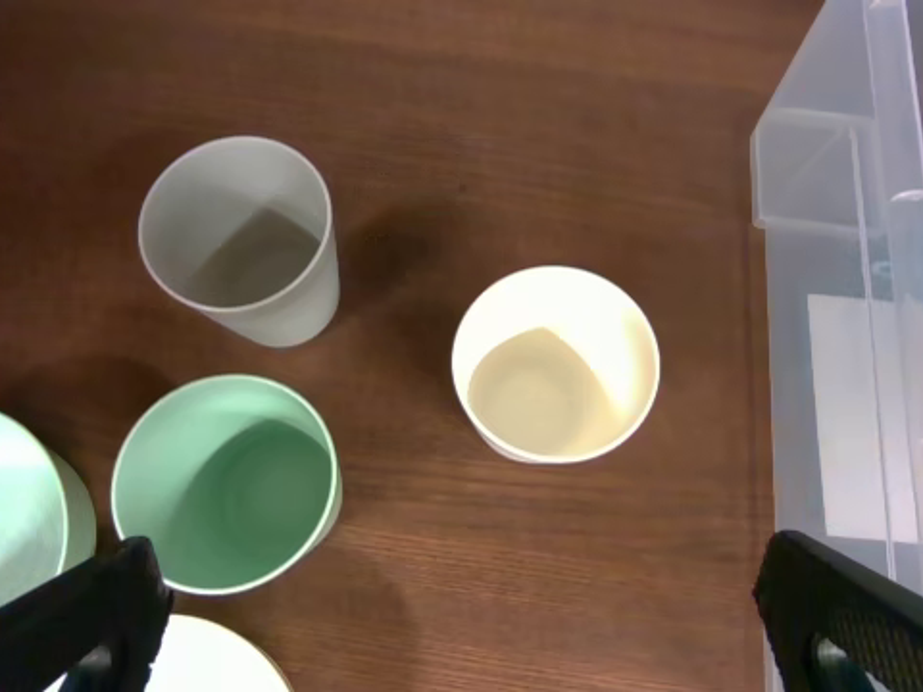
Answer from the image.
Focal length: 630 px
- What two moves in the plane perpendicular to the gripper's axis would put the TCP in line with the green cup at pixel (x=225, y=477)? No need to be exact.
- 11 cm to the left and 11 cm down.
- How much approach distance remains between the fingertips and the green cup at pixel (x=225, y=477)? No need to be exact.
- Approximately 16 cm.
